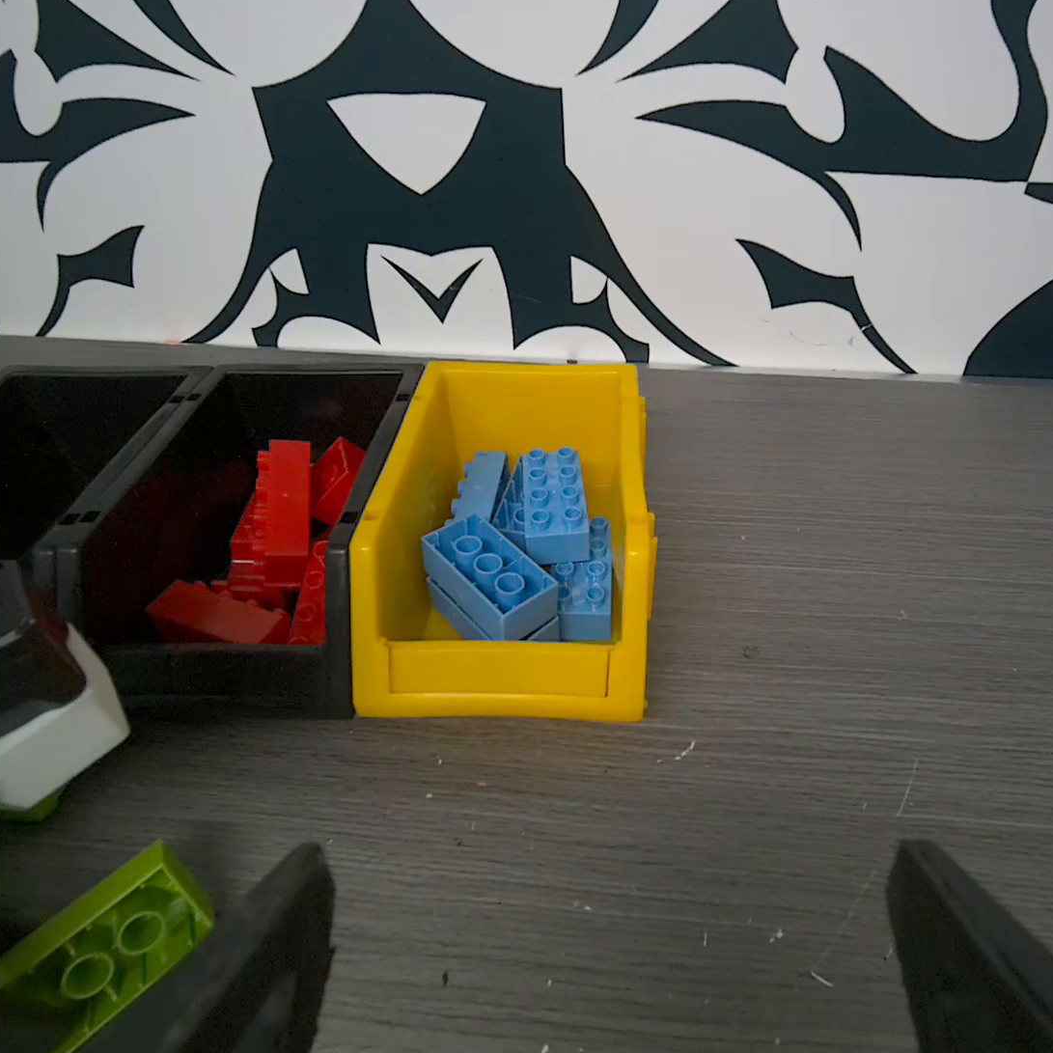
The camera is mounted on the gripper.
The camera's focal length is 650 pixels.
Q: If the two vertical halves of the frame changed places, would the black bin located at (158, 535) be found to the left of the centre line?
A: no
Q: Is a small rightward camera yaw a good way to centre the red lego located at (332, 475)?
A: no
